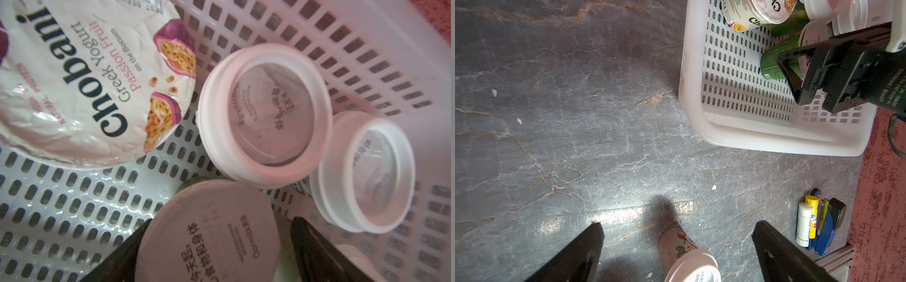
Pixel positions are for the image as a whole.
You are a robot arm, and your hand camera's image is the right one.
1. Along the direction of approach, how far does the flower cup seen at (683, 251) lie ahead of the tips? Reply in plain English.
Projected onto the approach axis, the distance from the fingertips to the flower cup seen at (683, 251) comes to 5.5cm.
